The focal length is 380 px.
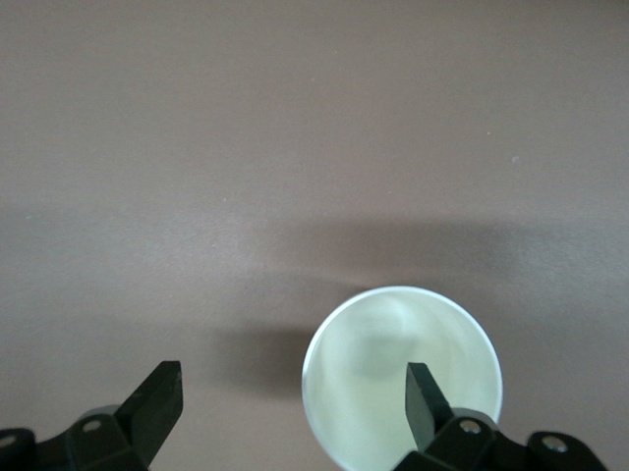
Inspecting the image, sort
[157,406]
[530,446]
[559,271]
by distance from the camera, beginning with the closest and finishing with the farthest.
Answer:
[530,446] < [157,406] < [559,271]

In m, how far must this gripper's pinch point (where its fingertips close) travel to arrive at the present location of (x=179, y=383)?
0.047

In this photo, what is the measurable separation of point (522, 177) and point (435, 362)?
122 millimetres

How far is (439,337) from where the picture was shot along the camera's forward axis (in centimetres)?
21.5

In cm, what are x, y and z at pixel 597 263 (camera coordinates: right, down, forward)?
(16.7, 1.4, 22.5)

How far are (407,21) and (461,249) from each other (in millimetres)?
144

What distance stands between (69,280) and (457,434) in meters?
0.230

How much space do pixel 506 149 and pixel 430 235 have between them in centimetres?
7.0

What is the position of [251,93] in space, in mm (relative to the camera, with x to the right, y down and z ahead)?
(-41, -89, 232)

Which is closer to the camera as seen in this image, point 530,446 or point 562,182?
point 530,446

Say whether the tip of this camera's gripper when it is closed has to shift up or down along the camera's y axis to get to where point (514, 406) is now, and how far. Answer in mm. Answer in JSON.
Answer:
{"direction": "down", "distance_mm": 37}

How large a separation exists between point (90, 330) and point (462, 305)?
0.224 meters

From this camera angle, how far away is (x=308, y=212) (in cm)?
22.9

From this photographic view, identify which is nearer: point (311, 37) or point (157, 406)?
point (157, 406)

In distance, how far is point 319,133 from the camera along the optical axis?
0.756 feet

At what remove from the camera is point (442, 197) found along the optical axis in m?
0.228

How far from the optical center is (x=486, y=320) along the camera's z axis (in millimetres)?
225

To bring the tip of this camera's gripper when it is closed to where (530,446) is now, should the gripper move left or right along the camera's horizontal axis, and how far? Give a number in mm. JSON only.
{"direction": "right", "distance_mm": 65}

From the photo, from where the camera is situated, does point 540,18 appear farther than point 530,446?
Yes

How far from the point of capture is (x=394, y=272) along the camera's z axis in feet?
0.745

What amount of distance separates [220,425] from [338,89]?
215 millimetres

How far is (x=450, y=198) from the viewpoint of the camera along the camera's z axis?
0.228 metres

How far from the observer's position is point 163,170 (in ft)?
0.759

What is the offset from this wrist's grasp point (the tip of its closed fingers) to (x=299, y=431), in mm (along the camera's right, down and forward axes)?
(-1, 52, 61)

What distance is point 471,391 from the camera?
0.185 m

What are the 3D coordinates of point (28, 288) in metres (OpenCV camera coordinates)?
(-0.176, 0.030, 0.230)

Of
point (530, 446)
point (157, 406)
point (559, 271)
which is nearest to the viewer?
point (530, 446)
